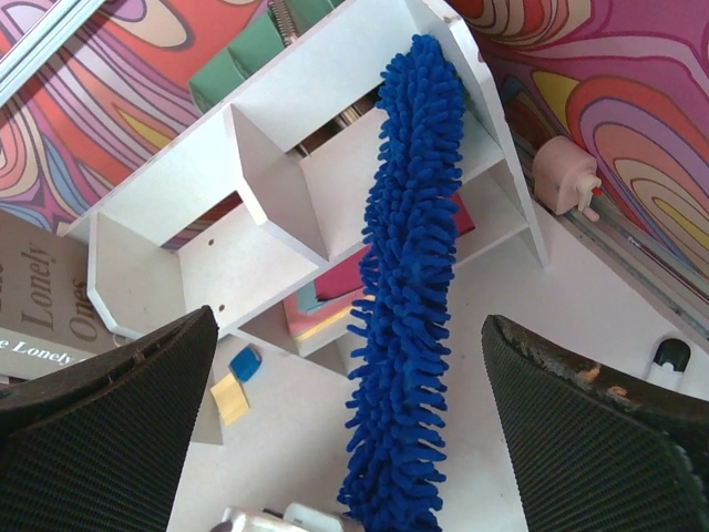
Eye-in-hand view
Between the spot at (60, 286) and the spot at (238, 491), the greater distance from the camera belongs to the spot at (238, 491).
The distance from the spot at (643, 220) to the spot at (577, 359) is fifty-five centimetres.
Out of the spot at (641, 236) and the spot at (360, 198), closest to the camera is the spot at (360, 198).
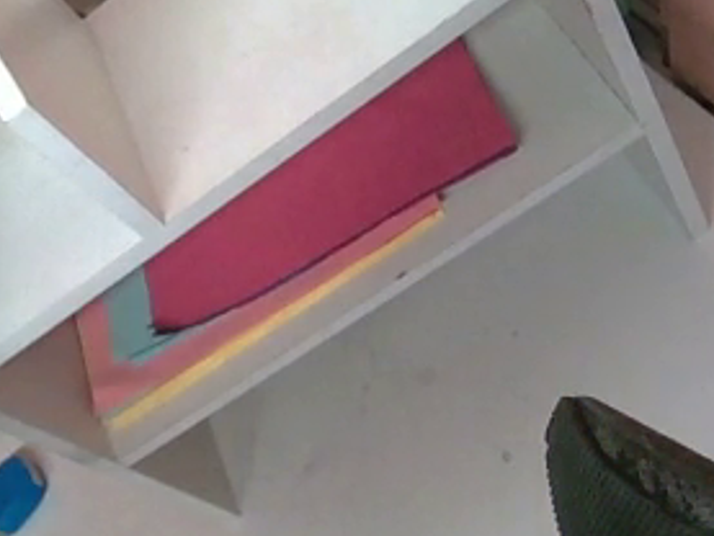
Between the spot at (637, 344) and the spot at (132, 225), the greater distance from the camera belongs to the spot at (637, 344).
The distance from the spot at (637, 344) to the spot at (338, 534) is twenty centimetres.
Out of the spot at (315, 501) and the spot at (181, 173), closest to the camera is the spot at (181, 173).
